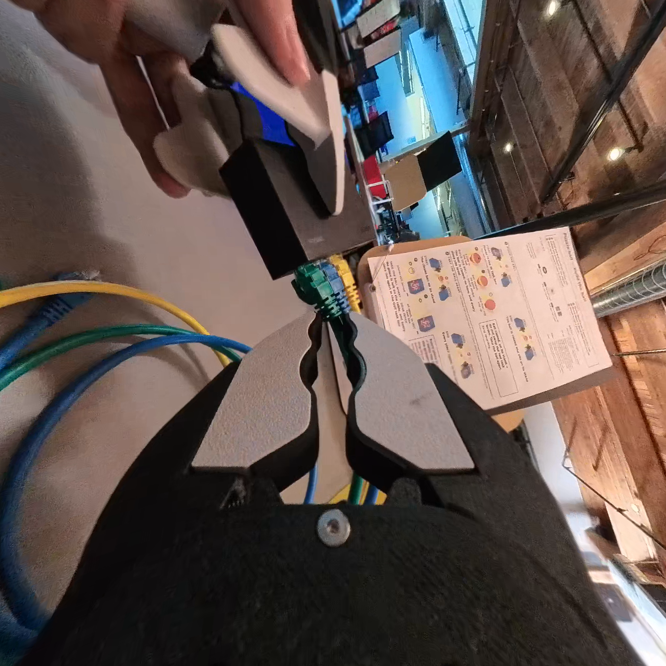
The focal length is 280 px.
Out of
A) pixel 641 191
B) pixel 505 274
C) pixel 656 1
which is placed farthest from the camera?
pixel 656 1

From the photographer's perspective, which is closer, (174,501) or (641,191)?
(174,501)

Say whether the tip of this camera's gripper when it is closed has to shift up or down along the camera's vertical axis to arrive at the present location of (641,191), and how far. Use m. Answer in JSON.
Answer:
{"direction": "up", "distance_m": 0.346}

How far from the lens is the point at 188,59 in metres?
0.13

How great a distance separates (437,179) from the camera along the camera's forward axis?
177.4 centimetres

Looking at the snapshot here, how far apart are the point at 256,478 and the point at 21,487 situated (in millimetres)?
129

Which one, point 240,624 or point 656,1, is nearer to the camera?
point 240,624

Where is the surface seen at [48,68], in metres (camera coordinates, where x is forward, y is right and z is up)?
(0.166, -0.170, 0.157)

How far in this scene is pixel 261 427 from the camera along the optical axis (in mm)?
73

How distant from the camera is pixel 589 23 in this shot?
10.908 feet

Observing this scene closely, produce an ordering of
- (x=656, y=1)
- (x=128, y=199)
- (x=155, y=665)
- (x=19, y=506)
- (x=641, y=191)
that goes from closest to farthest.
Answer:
(x=155, y=665) < (x=19, y=506) < (x=128, y=199) < (x=641, y=191) < (x=656, y=1)

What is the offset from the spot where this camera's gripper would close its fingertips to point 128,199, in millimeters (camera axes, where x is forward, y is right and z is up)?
(52, -144, 86)

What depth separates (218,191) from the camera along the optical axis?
132mm

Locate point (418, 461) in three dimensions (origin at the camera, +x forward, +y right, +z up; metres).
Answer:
(0.065, 0.020, -0.030)

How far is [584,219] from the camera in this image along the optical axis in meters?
0.75

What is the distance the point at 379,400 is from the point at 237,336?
0.22 meters

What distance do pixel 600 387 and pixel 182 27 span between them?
596.0 centimetres

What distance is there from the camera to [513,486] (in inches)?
2.37

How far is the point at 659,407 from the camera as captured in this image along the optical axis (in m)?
3.45

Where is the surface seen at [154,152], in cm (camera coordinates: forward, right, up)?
(12.6, -8.1, 8.2)

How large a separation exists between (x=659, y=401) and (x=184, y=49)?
532.6cm

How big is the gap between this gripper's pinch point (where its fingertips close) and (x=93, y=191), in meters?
0.17

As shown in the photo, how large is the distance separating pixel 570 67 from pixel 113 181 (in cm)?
606.1

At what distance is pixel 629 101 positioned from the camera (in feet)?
10.04

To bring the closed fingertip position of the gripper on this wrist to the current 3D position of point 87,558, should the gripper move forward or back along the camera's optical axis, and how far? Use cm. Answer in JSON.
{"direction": "back", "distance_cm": 9.5}

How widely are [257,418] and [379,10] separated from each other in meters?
3.16

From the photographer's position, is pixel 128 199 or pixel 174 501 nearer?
pixel 174 501
